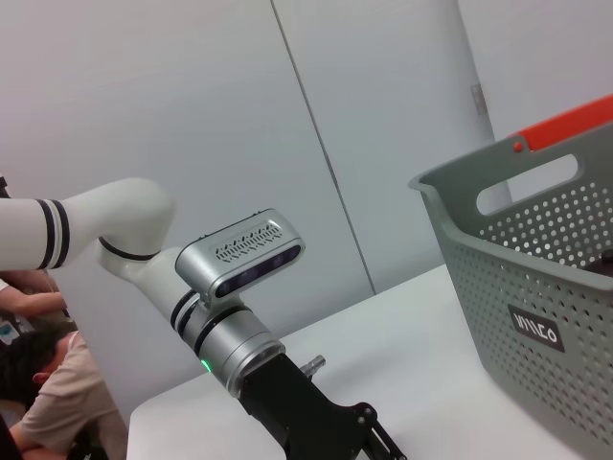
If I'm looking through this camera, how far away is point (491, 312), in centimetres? 45.1 centimetres
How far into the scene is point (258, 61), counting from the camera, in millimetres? 792 millimetres
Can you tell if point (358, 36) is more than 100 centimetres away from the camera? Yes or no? no
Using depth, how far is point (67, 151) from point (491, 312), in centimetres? 56.8 centimetres
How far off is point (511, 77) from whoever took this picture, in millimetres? 782 millimetres
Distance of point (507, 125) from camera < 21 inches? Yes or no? no
